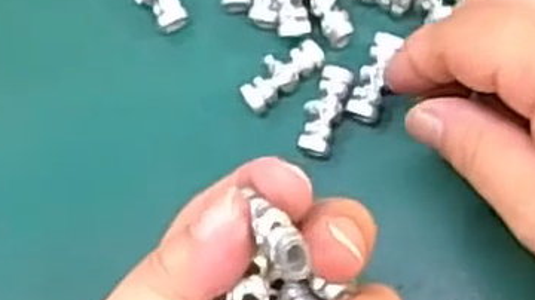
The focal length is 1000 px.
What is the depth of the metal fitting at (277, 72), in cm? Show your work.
Edges: (244, 103), (318, 43)
Physical span ≈ 3.2 cm
Span in the image = √((318 − 244)² + (103 − 43)²) = 95 px
Distance = focal length × physical span / span in the image = 1000 × 3.2 / 95 = 33.7 cm
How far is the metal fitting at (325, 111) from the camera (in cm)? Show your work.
Edges: (338, 65), (308, 156)
Physical span ≈ 3.2 cm
Span in the image = √((338 − 308)² + (156 − 65)²) = 96 px
Distance = focal length × physical span / span in the image = 1000 × 3.2 / 96 = 33.3 cm
